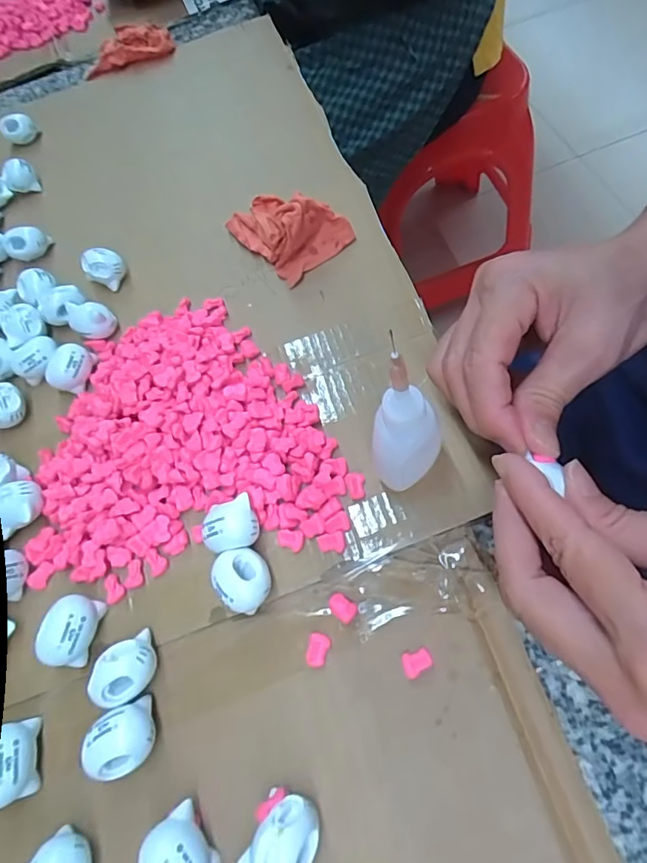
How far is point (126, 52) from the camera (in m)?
0.43
